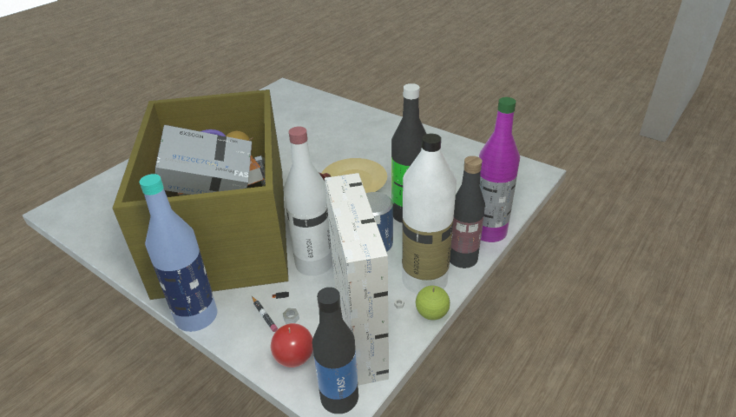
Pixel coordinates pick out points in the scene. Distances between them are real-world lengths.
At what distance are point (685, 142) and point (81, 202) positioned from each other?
8.481ft

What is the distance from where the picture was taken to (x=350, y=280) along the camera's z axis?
2.355ft

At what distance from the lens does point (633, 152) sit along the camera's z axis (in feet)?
8.388

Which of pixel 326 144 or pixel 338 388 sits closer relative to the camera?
pixel 338 388

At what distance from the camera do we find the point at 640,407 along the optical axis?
5.064 feet

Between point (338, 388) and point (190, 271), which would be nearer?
point (338, 388)

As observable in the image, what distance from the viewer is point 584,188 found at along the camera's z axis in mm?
2348

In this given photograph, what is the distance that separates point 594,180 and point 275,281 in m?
1.805

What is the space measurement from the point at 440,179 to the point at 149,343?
1.316m

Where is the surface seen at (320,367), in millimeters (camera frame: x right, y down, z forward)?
(-67, 224, 768)

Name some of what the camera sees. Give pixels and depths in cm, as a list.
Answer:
- box [202, 162]: 95.5 cm

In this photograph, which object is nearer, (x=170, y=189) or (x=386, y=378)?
(x=386, y=378)

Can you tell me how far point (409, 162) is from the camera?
1075 mm

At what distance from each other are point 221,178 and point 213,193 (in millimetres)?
49

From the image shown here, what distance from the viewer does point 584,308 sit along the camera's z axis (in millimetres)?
1829

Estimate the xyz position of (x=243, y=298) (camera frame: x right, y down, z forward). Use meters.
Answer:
(-0.233, 0.168, 1.020)

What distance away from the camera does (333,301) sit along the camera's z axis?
0.701 metres

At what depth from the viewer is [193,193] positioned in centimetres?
98.3
